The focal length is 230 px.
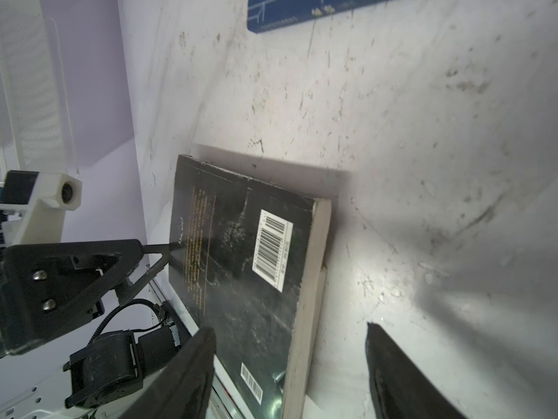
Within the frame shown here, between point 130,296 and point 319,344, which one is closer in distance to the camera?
point 319,344

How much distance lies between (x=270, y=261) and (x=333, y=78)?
10.1 centimetres

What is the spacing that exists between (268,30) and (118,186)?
2.089 feet

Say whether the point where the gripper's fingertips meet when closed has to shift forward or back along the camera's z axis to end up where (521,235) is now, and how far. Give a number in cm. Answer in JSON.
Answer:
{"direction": "back", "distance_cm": 2.2}

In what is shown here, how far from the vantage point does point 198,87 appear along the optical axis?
253 mm

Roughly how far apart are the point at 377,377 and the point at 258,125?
6.17 inches

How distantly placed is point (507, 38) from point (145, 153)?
1.890 ft

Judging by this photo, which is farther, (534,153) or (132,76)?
(132,76)

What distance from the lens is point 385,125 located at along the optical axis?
4.01 inches

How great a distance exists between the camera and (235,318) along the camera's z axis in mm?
174

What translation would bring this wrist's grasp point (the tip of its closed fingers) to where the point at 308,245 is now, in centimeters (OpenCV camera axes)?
(1.3, -3.1, 2.4)

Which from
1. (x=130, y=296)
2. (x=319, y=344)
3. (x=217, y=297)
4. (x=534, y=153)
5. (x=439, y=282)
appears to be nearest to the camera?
(x=534, y=153)

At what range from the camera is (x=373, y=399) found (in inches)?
3.53

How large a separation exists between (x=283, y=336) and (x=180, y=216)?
6.80 inches

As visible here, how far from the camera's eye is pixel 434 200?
91mm

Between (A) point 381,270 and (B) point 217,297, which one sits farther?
(B) point 217,297

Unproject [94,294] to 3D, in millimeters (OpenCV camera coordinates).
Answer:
(-137, 59, 181)

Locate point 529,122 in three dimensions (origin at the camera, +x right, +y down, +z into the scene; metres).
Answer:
(0.076, -0.025, 0.068)

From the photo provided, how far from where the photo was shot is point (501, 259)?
0.256 ft

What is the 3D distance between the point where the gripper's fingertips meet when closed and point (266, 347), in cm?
6.2

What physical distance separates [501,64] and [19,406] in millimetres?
573

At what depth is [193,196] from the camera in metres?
0.23

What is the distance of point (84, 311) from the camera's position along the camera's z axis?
0.592ft

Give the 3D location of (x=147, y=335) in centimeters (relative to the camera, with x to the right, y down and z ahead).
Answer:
(-22.3, 19.9, 41.2)

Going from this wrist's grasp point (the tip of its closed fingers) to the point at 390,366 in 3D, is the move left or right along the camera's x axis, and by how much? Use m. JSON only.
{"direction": "right", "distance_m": 0.032}

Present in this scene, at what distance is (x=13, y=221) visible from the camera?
0.21 meters

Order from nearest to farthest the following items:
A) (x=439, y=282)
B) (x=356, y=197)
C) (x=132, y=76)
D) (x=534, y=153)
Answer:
1. (x=534, y=153)
2. (x=439, y=282)
3. (x=356, y=197)
4. (x=132, y=76)
